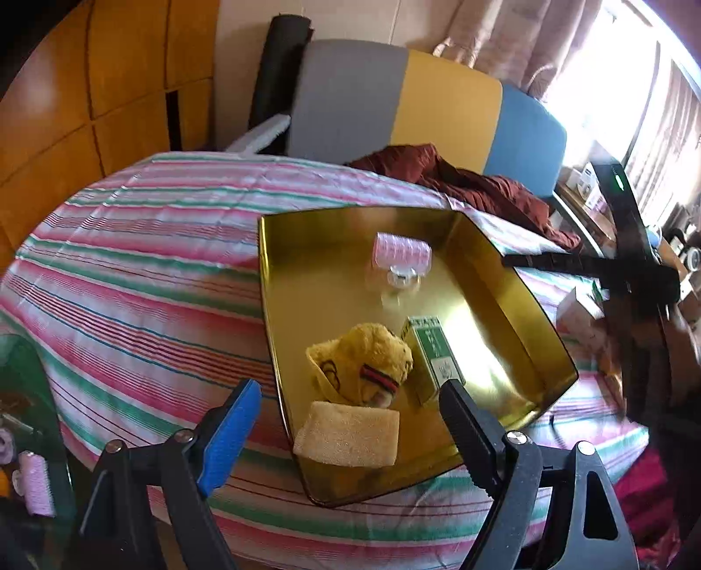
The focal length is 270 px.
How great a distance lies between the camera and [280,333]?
243 mm

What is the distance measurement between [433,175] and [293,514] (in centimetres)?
69.4

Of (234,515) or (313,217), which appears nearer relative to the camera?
(234,515)

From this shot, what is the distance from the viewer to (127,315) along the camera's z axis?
0.222 metres

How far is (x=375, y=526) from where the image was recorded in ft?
0.490

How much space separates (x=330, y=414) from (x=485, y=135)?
1.075 m

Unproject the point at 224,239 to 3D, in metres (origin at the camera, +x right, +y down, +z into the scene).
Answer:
(-0.160, -0.086, 0.314)

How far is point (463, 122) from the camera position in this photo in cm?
75.0

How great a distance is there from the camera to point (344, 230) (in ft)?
1.054

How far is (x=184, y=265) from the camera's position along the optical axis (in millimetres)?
278

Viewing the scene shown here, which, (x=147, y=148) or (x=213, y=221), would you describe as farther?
(x=147, y=148)

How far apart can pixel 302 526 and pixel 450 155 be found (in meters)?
1.087

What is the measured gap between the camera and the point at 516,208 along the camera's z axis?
0.542 metres

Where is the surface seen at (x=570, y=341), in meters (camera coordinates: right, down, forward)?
(0.335, 0.053, 0.301)

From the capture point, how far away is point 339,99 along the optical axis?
2.468 ft

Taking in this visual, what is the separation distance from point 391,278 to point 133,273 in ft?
1.052

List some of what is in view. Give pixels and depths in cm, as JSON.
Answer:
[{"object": "shiny gold tray", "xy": [539, 316], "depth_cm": 24.5}, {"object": "yellow plush toy", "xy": [364, 364], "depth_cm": 17.7}, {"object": "pink hair roller", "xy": [402, 253], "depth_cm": 29.5}, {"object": "green box", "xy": [432, 355], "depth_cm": 20.6}, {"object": "maroon garment", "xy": [482, 184], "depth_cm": 56.1}, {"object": "striped cloth", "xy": [154, 272], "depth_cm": 26.5}]

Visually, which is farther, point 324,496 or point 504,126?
point 504,126
